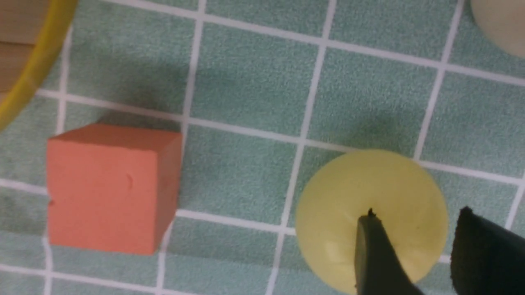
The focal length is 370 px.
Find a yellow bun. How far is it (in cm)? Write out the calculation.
Location: (372, 178)
Endpoints: (297, 234), (445, 204)
Size in pixels = √((445 - 297)² + (234 - 204)²) = 151 px
True size ≈ 5.1 cm
Distance = focal length · true size / size in pixels = 370 · 5.1 / 151 = 12.5 cm
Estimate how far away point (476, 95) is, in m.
0.144
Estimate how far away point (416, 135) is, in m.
0.148
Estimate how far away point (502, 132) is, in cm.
14.7
